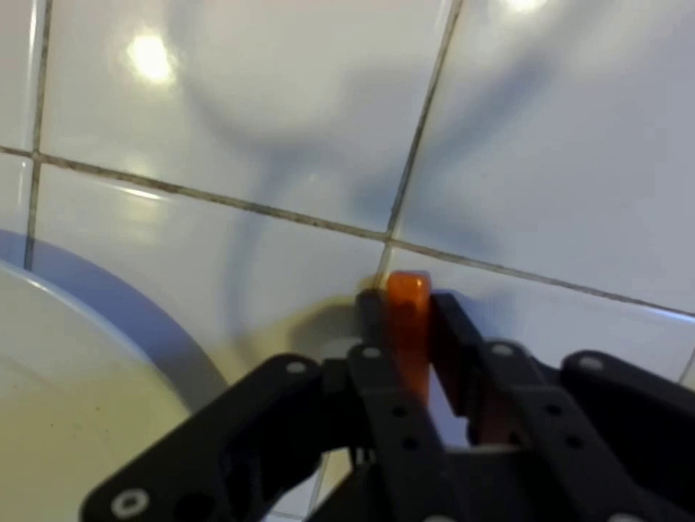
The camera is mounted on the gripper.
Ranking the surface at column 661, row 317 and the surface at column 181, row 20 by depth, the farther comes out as the surface at column 661, row 317.
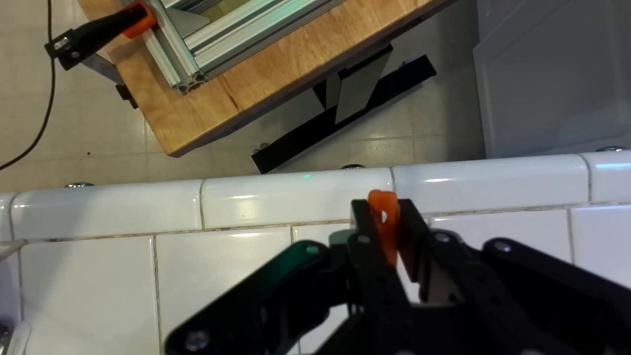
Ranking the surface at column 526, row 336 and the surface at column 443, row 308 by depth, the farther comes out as the surface at column 443, row 308.
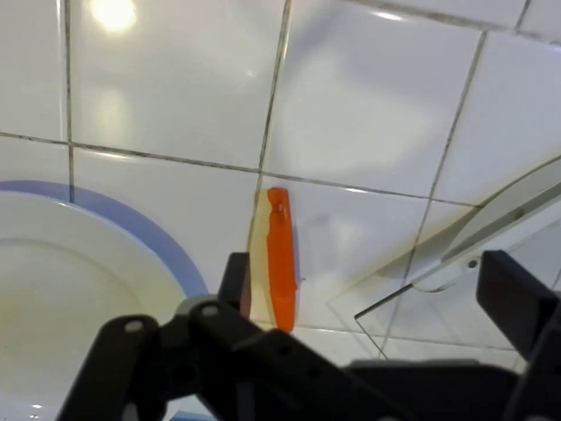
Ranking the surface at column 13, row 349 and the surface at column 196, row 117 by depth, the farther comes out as the surface at column 13, row 349.
